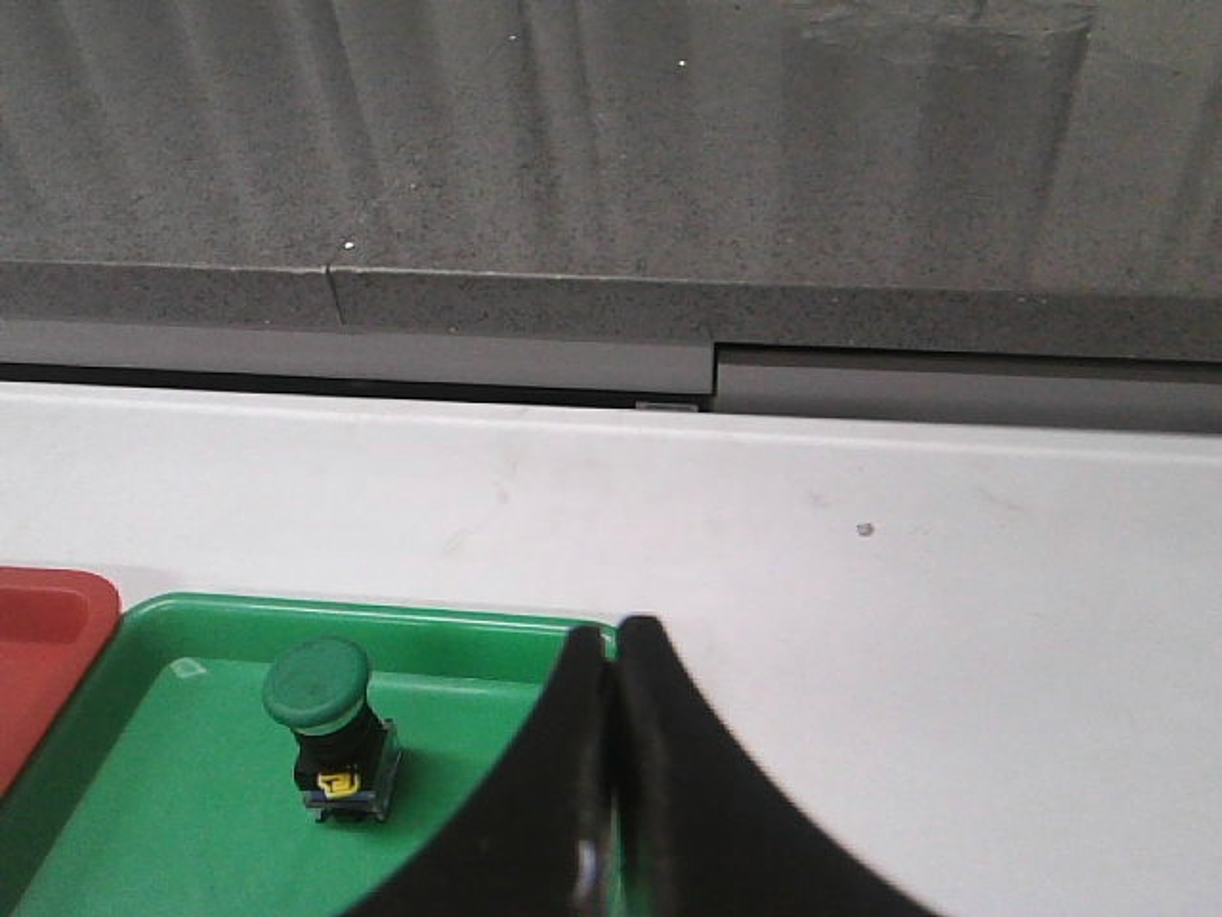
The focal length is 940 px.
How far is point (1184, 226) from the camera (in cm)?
54.4
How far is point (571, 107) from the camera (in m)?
0.729
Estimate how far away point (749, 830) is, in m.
0.070
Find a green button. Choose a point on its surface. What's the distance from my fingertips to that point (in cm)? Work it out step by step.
Where the fingertips would meet: at (628, 694), depth ≈ 11.7 cm
Green button: at (316, 682), depth ≈ 34.5 cm
Forward = object depth − fingertip depth = 34.5 − 11.7 = 22.8 cm
Right of the fingertips ≈ -10.8 cm
Down from the fingertips ≈ 5.8 cm
Total distance = √(forward² + right² + down²) = √(22.8² + (-10.8)² + 5.8²) = 25.9 cm
